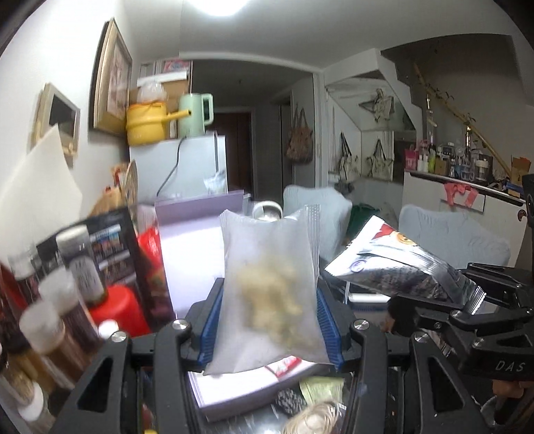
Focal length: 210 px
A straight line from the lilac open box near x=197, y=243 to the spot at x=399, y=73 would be 2072 mm long.
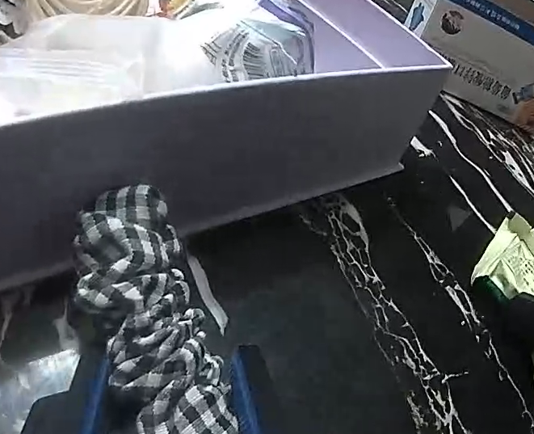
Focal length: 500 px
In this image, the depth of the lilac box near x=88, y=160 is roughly 112 mm.
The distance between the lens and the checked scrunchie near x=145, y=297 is 107 mm.
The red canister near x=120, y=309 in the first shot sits 243 mm from the camera.
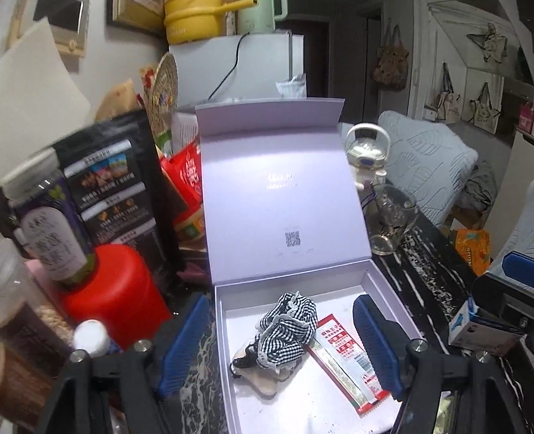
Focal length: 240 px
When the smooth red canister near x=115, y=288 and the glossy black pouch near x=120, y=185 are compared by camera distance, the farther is the glossy black pouch.
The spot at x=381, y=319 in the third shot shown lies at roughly 87 mm from the camera.
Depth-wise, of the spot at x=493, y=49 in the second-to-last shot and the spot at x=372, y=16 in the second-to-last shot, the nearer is the spot at x=372, y=16 in the second-to-last shot.
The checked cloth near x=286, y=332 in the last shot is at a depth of 238 mm.
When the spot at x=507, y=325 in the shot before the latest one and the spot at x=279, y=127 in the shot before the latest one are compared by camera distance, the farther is the spot at x=507, y=325 in the shot before the latest one.
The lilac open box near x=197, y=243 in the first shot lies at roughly 473 mm from the camera.
